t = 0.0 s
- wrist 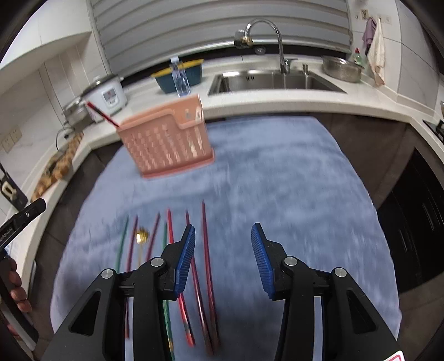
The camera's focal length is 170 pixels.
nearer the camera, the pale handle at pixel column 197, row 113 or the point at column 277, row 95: The pale handle at pixel column 197, row 113.
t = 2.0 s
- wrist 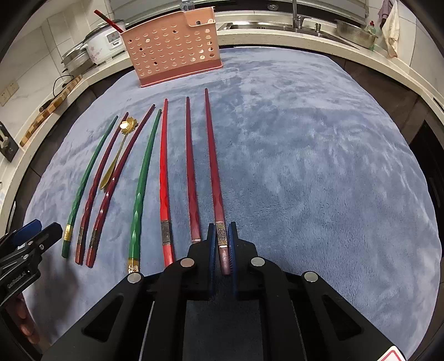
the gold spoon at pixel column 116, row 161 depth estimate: 181 mm.
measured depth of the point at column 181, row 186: 148 mm.
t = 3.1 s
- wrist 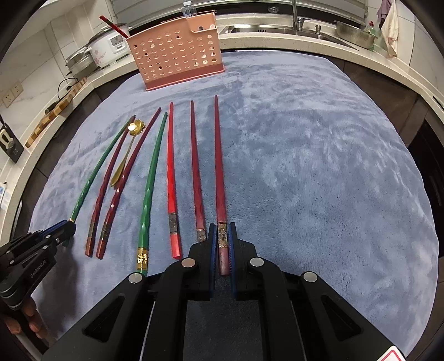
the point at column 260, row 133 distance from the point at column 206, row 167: 72 mm.
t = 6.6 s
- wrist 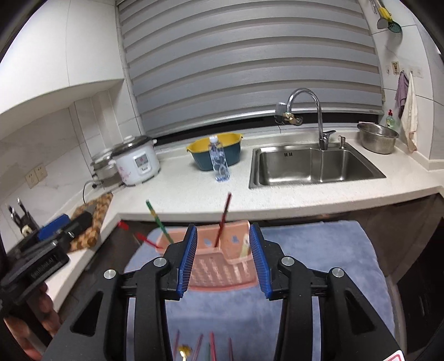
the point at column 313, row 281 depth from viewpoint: 68 mm.
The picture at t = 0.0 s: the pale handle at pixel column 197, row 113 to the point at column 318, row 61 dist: 1001 mm.
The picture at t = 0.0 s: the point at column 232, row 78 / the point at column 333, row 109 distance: 606 mm.
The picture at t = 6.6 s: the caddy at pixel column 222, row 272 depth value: 311 mm.
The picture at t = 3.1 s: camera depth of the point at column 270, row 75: 256 mm.
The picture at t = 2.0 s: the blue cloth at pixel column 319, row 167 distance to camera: 136 mm.
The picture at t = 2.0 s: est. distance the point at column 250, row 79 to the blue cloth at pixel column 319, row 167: 185 mm.
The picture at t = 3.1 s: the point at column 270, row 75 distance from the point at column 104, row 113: 382 mm.
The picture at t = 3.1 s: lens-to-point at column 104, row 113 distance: 318 mm.
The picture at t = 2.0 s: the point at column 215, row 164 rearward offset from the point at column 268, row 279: 92 mm.
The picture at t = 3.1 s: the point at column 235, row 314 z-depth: 97 mm.
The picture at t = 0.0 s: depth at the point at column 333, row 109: 456 mm.
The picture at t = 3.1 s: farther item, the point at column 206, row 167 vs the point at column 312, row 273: The point at column 206, row 167.
